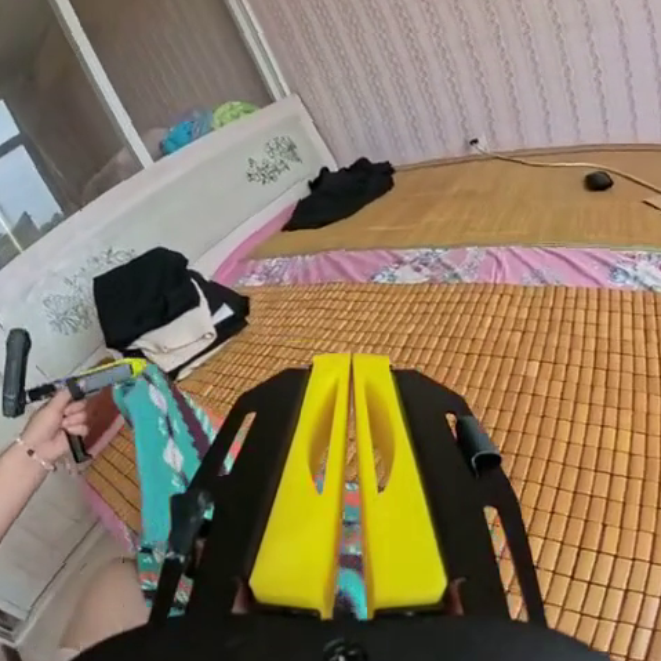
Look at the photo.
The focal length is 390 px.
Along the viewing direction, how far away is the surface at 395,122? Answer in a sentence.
The z-distance from the camera to the surface at 395,122 is 1864 millimeters.
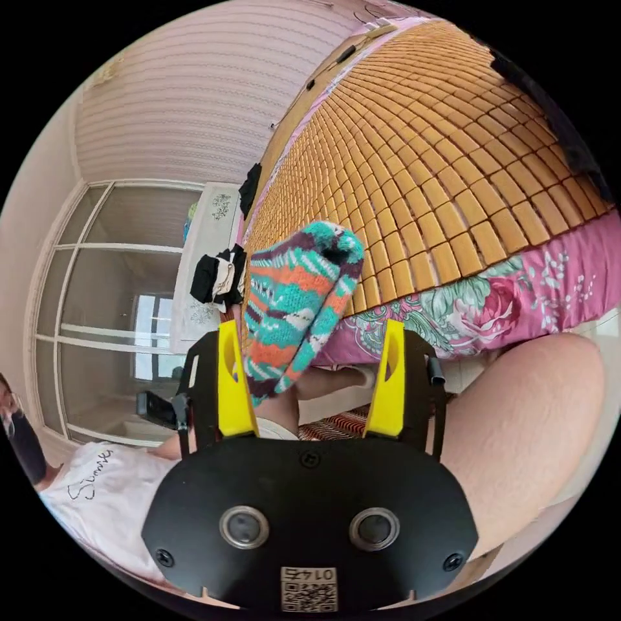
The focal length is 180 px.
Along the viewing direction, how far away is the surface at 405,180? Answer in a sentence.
The z-distance from the camera to the surface at 405,180 is 185 millimeters.
